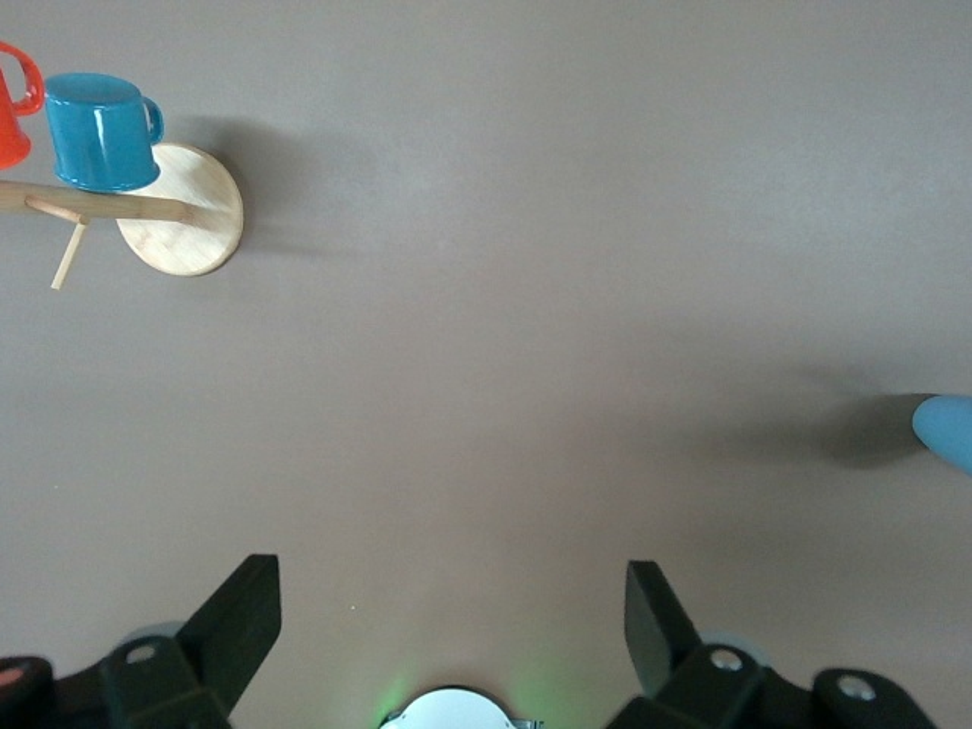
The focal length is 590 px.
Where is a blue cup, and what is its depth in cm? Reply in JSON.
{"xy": [107, 128], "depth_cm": 44.2}
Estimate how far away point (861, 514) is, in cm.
64.2
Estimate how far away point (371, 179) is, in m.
0.588
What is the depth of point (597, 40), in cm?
55.0
